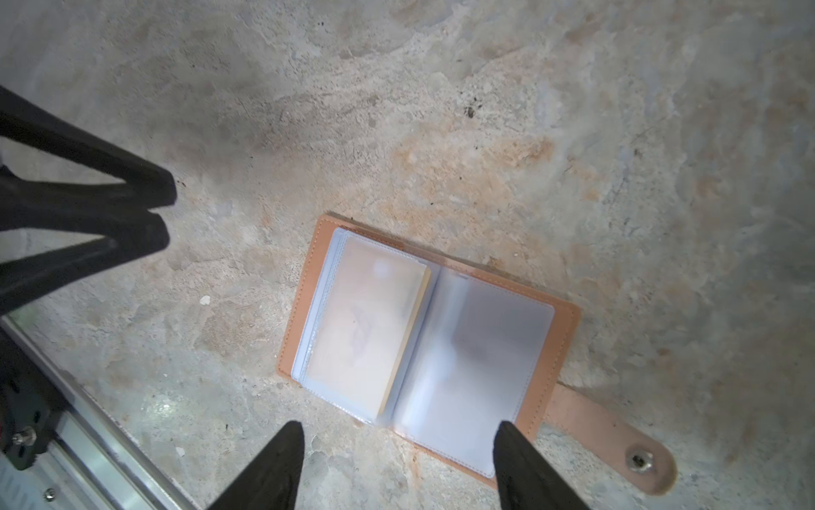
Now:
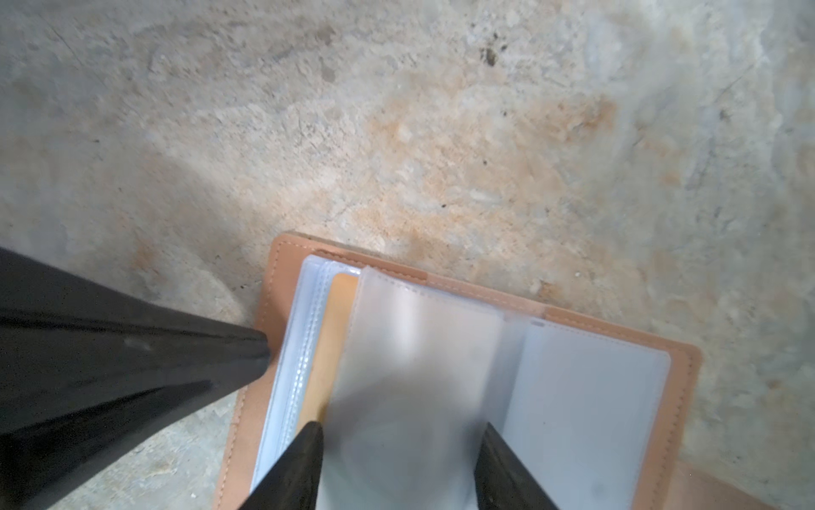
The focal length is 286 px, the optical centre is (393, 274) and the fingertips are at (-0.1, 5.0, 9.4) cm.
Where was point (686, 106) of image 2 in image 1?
[607, 146]
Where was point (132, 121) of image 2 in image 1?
[269, 147]
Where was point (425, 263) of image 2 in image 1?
[417, 238]
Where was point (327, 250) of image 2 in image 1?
[346, 225]
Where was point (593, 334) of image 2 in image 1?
[503, 289]
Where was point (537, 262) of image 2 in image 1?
[489, 244]
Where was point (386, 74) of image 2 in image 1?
[405, 122]
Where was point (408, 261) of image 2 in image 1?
[406, 236]
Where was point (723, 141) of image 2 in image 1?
[635, 171]
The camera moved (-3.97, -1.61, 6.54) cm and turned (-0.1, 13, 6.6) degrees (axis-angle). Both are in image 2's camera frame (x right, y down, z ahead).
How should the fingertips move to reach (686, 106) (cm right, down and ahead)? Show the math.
Match in image 1: (607, 146)
Lens distortion: small
With the camera's turn undone = (607, 146) rotated by (0.1, -13, -6.6) degrees = (506, 143)
Disparity in x = 506 - 686 = -180 px
Pixels from centre = 506 - 393 = 113 px
Depth = (focal length × move right - pixels from centre × move ahead) / disparity = (286 × (-3.97) - 113 × 6.54) / (-180) = (-1135.42 - 739.02) / (-180) = -1874.44 / (-180) = 10.4 cm
Right of the camera ≈ 10.6 cm
Down from the camera ≈ -5.7 cm
From the fingertips = (right, down, depth) - fingertips = (10.6, -5.7, 10.4) - (-0.1, 5.0, 9.4) = (10.7, -10.7, 1.0) cm
Would closing now pinch that exact spot? no
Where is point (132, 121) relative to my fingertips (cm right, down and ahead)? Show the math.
Match in image 1: (269, 147)
Lens distortion: small
With the camera's turn undone = (269, 147) rotated by (0.1, -13, -6.6) degrees = (165, 149)
Disparity in x = 165 - 132 = 33 px
Pixels from centre = 165 - 393 = -228 px
Depth = (focal length × move right - pixels from centre × move ahead) / disparity = (286 × (-3.97) - (-228) × 6.54) / 33 = (-1135.42 - (-1491.12)) / 33 = 355.7 / 33 = 10.8 cm
Right of the camera ≈ -9.8 cm
Down from the camera ≈ -5.5 cm
From the fingertips = (right, down, depth) - fingertips = (-9.8, -5.5, 10.8) - (-0.1, 5.0, 9.4) = (-9.7, -10.5, 1.4) cm
Would closing now pinch that exact spot? no
